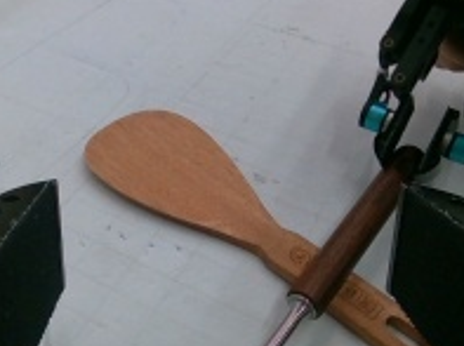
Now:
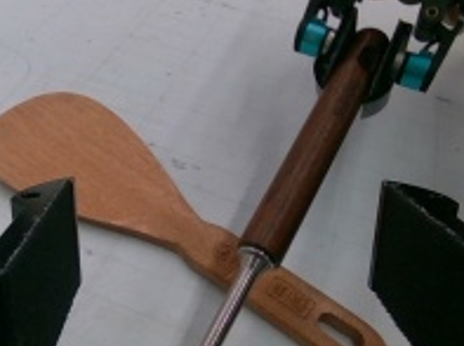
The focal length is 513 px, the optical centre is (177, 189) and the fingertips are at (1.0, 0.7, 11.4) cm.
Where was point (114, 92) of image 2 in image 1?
[203, 112]
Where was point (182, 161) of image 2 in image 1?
[263, 175]
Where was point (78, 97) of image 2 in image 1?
[172, 115]
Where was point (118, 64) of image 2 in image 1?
[207, 88]
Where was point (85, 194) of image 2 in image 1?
[176, 197]
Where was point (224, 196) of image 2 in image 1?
[301, 208]
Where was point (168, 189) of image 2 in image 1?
[250, 198]
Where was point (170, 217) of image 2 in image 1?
[251, 223]
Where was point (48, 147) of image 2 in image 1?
[145, 156]
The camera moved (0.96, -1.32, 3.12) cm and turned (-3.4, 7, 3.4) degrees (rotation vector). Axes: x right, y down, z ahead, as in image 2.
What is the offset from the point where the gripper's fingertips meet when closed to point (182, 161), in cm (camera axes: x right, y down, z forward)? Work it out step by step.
Same point in image 1: (263, 175)
Lens distortion: small
Without the rotation = (263, 175) rotated by (3.4, -7, -3.4) degrees = (198, 142)
Parallax in y = 142 - 161 = -19 px
Pixels from centre = 142 - 189 = -47 px
Depth = (focal length * move down - pixels from centre * move ahead) / parallax = (513 * (-1.32) - (-47) * 3.12) / (-19) = (-677.16 - (-146.64)) / (-19) = -530.52 / (-19) = 27.9 cm
Right of the camera = (x - centre x) * depth / focal length = (182 - 177) * 27.9 / 513 = 0.3 cm
Down from the camera = (y - centre y) * depth / focal length = (161 - 189) * 27.9 / 513 = -1.5 cm
Offset = (right, down, depth) - fingertips = (0.3, -1.5, 27.9) - (1.0, 0.7, 11.4) = (-0.7, -2.2, 16.5) cm
Would closing now pinch that exact spot? no
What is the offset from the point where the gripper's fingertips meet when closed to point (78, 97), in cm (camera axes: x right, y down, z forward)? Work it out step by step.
Same point in image 1: (172, 115)
Lens distortion: small
Without the rotation = (172, 115) rotated by (3.4, -7, -3.4) degrees = (103, 85)
Parallax in x = 103 - 78 = 25 px
Pixels from centre = 103 - 177 = -74 px
Depth = (focal length * move right - pixels from centre * move ahead) / parallax = (513 * 0.96 - (-74) * 3.12) / 25 = (492.48 - (-230.88)) / 25 = 723.36 / 25 = 28.9 cm
Right of the camera = (x - centre x) * depth / focal length = (78 - 177) * 28.9 / 513 = -5.6 cm
Down from the camera = (y - centre y) * depth / focal length = (97 - 189) * 28.9 / 513 = -5.2 cm
Offset = (right, down, depth) - fingertips = (-5.6, -5.2, 28.9) - (1.0, 0.7, 11.4) = (-6.6, -5.9, 17.5) cm
Would closing now pinch that exact spot? no
